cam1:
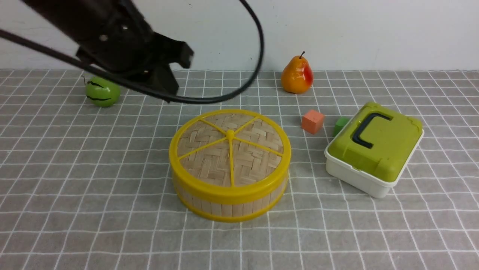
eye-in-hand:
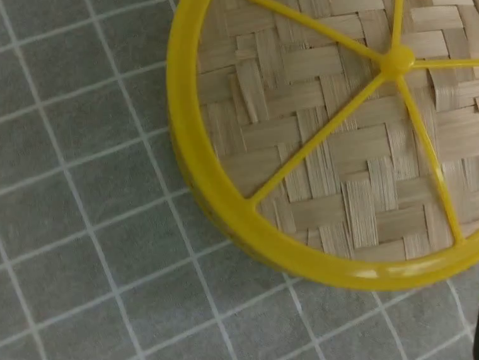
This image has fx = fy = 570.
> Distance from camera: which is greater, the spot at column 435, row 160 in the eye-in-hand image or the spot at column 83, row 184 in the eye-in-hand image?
The spot at column 83, row 184 in the eye-in-hand image, it's more distant.
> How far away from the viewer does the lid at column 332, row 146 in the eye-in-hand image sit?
Depth: 0.284 m.
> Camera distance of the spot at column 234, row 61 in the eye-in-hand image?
Approximately 0.287 m.
